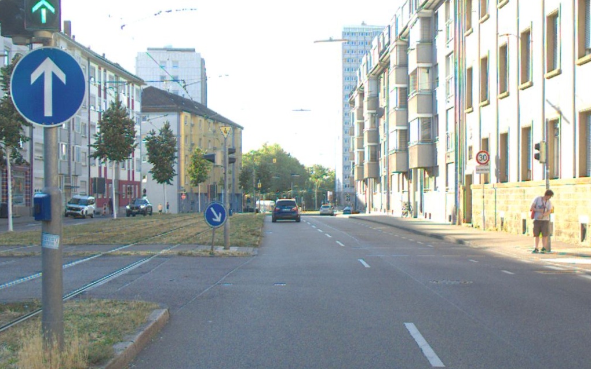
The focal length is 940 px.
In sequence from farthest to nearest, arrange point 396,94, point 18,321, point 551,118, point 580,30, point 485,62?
point 396,94, point 485,62, point 551,118, point 580,30, point 18,321

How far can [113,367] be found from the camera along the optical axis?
7.67 metres

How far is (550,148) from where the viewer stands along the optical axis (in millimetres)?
26496

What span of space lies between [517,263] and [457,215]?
2381cm

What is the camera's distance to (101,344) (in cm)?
845

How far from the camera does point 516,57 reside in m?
35.6

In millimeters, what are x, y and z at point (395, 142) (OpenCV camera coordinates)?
(6811, -2696, 63558)

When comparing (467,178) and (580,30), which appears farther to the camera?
(467,178)

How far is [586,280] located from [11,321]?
10.6 meters

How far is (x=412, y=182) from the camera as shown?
6144 cm

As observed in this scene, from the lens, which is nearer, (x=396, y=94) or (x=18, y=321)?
(x=18, y=321)

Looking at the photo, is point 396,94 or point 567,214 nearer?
point 567,214

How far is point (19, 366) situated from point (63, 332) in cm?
210

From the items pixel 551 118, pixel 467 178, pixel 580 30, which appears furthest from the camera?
pixel 467 178

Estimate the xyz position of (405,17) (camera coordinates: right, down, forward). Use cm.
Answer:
(773, -1119, 6580)

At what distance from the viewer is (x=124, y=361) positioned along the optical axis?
7.97m

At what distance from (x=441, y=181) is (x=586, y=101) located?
74.5ft

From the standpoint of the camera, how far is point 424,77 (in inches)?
2246

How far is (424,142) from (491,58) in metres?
14.4

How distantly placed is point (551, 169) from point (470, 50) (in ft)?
44.5

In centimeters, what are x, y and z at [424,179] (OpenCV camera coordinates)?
(789, -28, 5698)

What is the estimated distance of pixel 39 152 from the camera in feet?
259

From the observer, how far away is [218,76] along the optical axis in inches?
1417
